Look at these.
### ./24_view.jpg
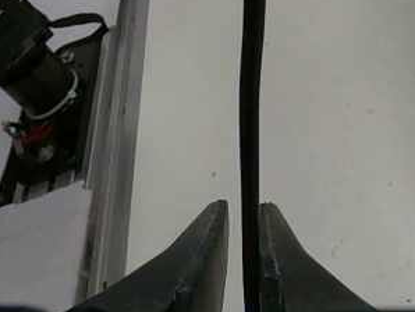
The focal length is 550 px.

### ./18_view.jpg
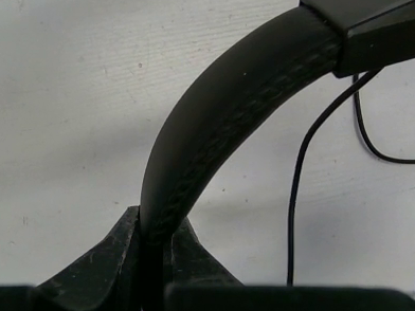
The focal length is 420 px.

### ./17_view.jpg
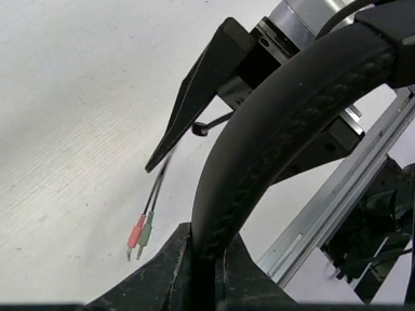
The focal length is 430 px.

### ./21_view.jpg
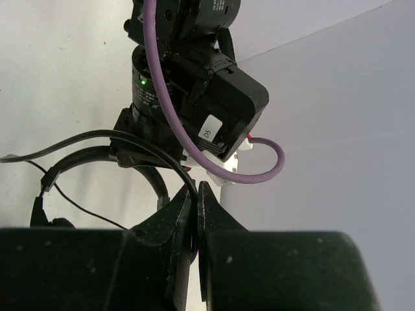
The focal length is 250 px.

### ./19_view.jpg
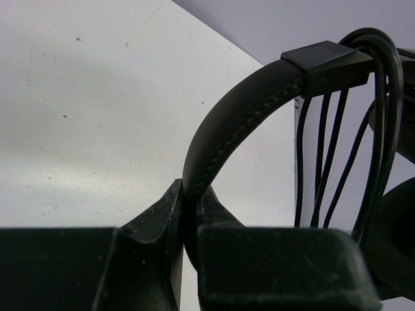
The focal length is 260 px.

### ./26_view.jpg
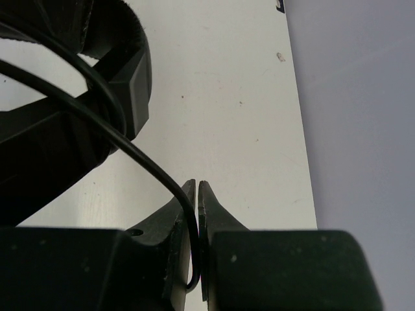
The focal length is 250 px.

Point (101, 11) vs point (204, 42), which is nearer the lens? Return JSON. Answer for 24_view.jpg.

{"value": "point (204, 42)"}

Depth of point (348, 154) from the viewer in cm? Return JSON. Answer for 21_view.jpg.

{"value_cm": 65.2}

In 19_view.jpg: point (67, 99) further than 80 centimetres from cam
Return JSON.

{"value": false}

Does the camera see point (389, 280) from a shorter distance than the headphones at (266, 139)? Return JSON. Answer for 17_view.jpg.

{"value": false}

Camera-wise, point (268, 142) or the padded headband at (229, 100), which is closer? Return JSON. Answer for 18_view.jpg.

{"value": "padded headband at (229, 100)"}

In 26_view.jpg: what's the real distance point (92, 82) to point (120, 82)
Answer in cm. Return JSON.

{"value_cm": 0.8}

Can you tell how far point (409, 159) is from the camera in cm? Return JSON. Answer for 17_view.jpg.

{"value_cm": 68.1}

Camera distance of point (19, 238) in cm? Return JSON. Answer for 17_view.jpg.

{"value_cm": 43.0}

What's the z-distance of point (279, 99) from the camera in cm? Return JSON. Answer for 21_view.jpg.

{"value_cm": 83.3}

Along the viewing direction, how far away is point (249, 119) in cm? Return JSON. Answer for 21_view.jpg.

{"value_cm": 19.5}

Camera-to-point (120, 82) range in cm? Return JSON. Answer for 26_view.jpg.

{"value_cm": 7.7}

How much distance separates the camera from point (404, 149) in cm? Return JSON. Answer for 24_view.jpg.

{"value_cm": 34.9}

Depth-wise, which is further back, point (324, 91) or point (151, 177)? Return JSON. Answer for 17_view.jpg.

{"value": "point (151, 177)"}

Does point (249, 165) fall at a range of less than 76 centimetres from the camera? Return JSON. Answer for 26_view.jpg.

{"value": true}

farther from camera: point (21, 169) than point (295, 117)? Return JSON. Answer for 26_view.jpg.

{"value": false}

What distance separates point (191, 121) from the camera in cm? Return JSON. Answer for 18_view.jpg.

{"value_cm": 10.1}

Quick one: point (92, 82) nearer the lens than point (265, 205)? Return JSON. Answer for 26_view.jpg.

{"value": true}

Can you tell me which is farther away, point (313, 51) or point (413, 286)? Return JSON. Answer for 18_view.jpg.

{"value": "point (413, 286)"}

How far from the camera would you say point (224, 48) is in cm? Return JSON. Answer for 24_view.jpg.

{"value_cm": 51.9}

